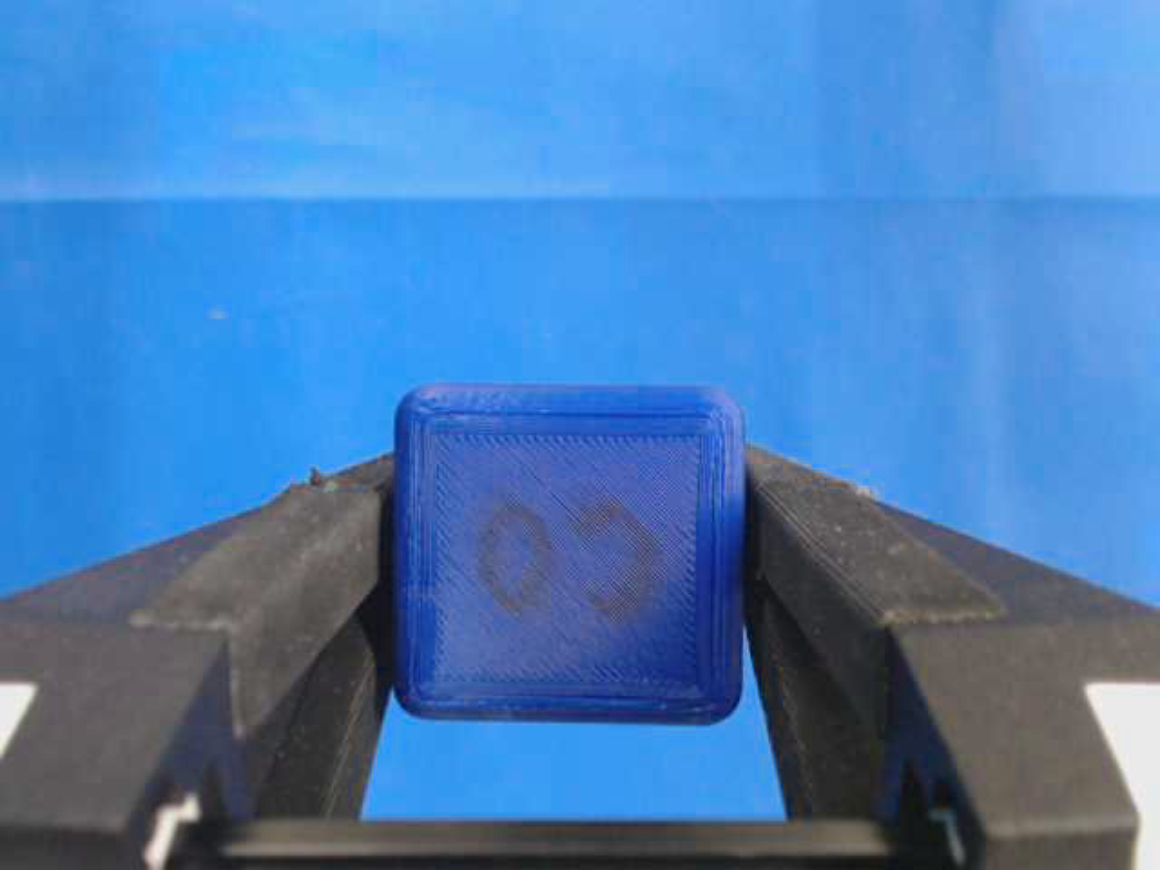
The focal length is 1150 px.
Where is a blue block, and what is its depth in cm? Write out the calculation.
Pixel: (570, 517)
Opposite edges: (396, 554), (740, 554)
Size in pixels = 740 − 396 = 344 px
Physical size ≈ 4.1 cm
Distance from the camera = focal length × physical size / size in pixels = 1150 × 4.1 / 344 = 13.7 cm
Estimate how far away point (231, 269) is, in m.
0.385
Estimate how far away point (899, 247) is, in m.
0.382
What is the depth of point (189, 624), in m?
0.095
